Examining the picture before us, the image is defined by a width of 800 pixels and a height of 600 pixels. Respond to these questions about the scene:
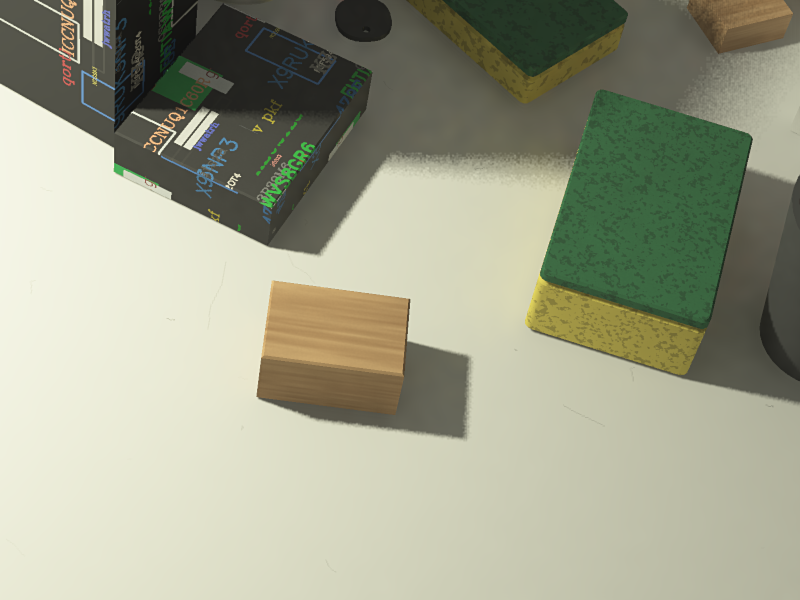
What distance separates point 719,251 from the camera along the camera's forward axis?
78.0 cm

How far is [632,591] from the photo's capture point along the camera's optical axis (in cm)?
72.6

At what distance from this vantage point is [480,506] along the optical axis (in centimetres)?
73.9

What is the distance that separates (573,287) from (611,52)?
0.176 metres

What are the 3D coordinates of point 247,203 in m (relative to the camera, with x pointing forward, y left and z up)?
(0.786, 0.064, 0.040)

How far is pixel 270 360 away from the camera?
73.4 cm

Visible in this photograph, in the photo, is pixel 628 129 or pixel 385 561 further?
pixel 628 129

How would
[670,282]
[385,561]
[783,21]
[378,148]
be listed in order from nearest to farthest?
[385,561], [670,282], [378,148], [783,21]

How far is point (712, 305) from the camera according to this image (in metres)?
0.763

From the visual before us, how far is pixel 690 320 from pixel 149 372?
21.8 cm

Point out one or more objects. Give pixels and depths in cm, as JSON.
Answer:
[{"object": "key", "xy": [363, 20], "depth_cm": 88.5}, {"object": "block", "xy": [334, 348], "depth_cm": 73.9}]

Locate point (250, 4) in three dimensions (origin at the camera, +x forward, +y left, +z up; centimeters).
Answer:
(88.5, 7.0, 13.9)

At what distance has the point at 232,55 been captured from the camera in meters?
0.828

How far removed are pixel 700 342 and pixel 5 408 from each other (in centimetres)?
28.0

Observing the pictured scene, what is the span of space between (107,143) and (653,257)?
0.242 m

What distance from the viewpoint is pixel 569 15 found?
873 mm

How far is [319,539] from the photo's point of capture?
0.721 m

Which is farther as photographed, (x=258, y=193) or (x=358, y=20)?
(x=358, y=20)
